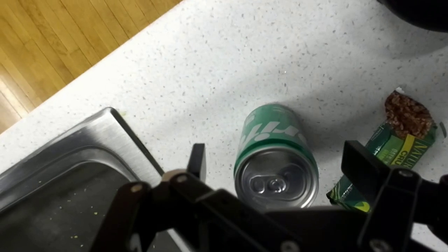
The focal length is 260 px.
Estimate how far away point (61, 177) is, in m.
0.30
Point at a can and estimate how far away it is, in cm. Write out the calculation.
Position in the image: (275, 172)
Endpoints: (235, 160), (311, 153)
Apparent size = sqrt((311 - 235)**2 + (160 - 153)**2) = 76 px
True size ~ 5.1 cm
Depth = focal length * true size / apparent size = 260 * 5.1 / 76 = 17.4 cm
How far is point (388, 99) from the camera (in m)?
0.23
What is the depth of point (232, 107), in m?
0.26
